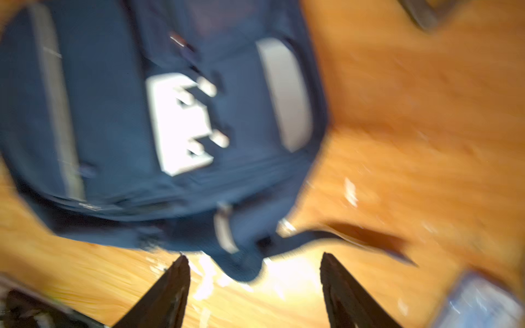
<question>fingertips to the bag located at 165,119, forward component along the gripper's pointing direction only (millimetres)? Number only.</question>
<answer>160</answer>
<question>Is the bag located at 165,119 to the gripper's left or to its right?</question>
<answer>left</answer>
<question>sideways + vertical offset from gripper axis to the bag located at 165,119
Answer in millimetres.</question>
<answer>left 109; up 27</answer>
